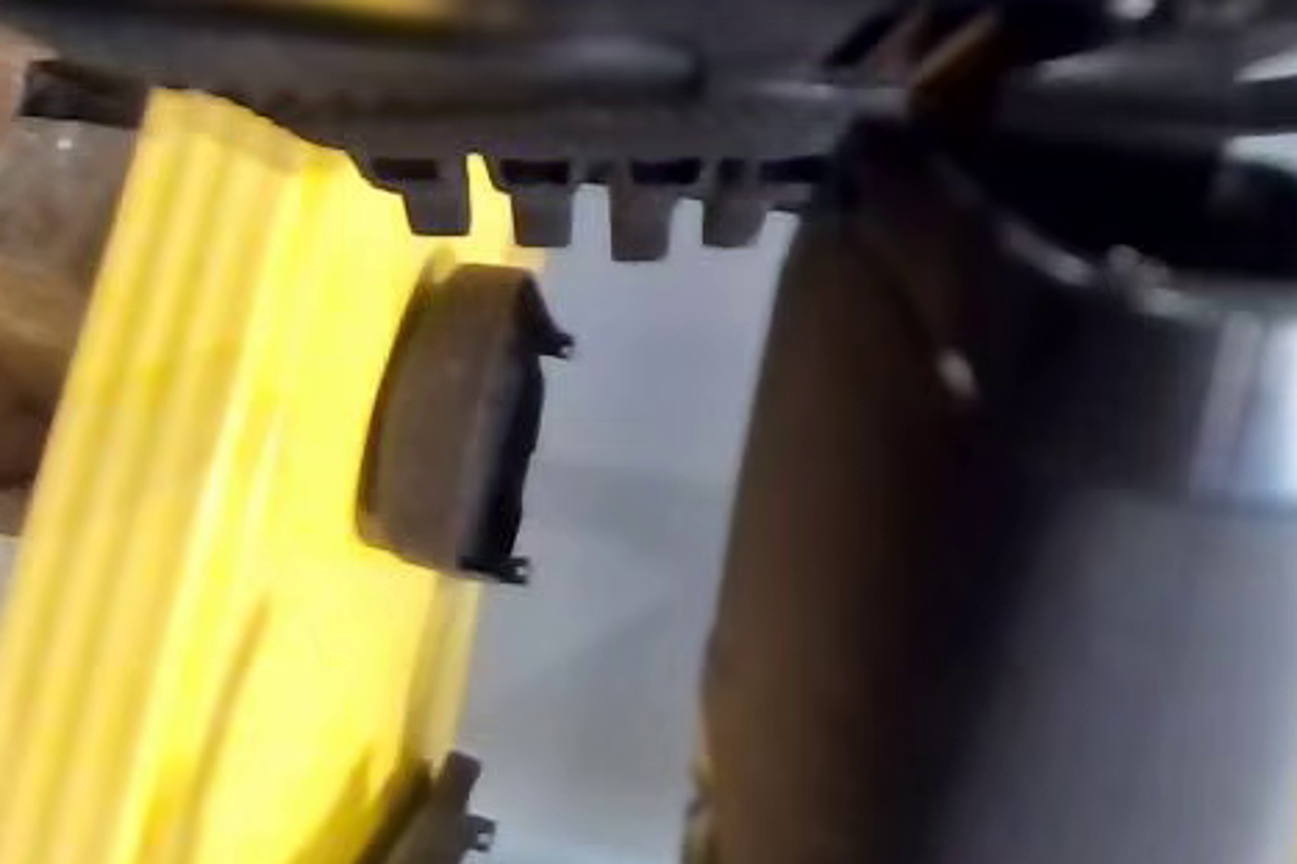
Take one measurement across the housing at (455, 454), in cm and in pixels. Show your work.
True size ≈ 12.7 cm
Edge pixels: (434, 568), (492, 265)
Size in pixels = √((492 − 434)² + (568 − 265)²) = 309 px
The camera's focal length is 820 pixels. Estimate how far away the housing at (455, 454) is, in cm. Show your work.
Distance = focal length × true size / size in pixels = 820 × 12.7 / 309 = 33.7 cm
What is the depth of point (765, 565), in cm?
6.6
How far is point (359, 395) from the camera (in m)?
0.307
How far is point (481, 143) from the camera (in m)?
0.075
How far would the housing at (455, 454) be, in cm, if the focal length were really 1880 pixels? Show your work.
Distance = focal length × true size / size in pixels = 1880 × 12.7 / 309 = 77.3 cm
